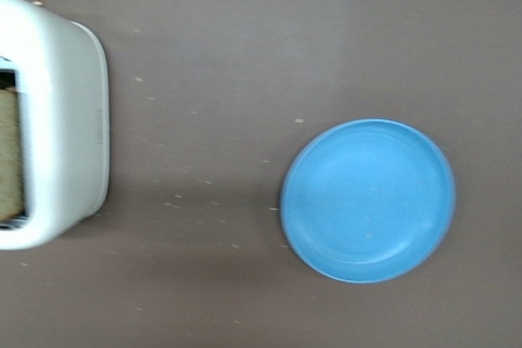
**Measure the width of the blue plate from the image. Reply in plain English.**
The real width of the blue plate is roughly 200 millimetres.

